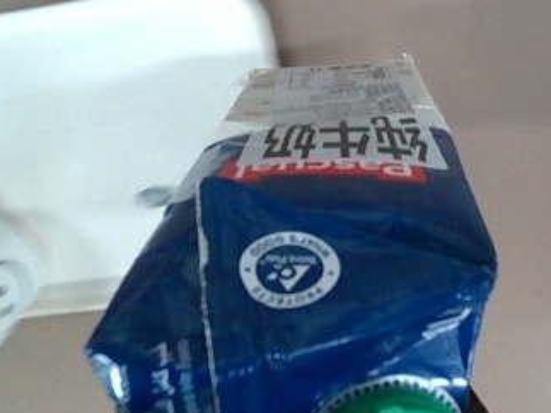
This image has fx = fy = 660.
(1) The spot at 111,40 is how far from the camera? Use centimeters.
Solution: About 41.7 cm.
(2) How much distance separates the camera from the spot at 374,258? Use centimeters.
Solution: About 12.6 cm.
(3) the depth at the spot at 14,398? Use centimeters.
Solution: About 60.1 cm.
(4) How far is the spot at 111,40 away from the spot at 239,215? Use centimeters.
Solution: About 31.3 cm.
